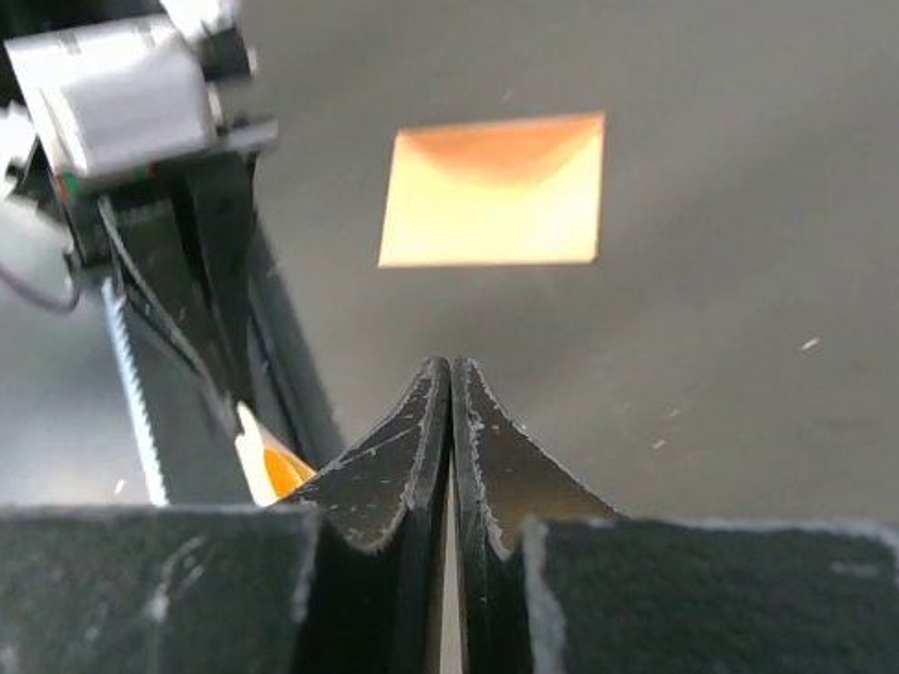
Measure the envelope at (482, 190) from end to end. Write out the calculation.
Physical size ≈ 16.6 cm
Opposite edges: (388, 192), (601, 188)
Size in the image = √((601 − 388)² + (192 − 188)²) = 213 px
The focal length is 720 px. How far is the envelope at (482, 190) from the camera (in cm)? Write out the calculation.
Distance from the camera = focal length × physical size ÷ size in the image = 720 × 16.6 ÷ 213 = 56.1 cm
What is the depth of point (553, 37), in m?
0.55
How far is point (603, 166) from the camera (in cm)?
50.7
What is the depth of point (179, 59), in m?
0.20
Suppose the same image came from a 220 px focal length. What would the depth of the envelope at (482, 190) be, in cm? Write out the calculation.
Distance from the camera = focal length × physical size ÷ size in the image = 220 × 16.6 ÷ 213 = 17.1 cm
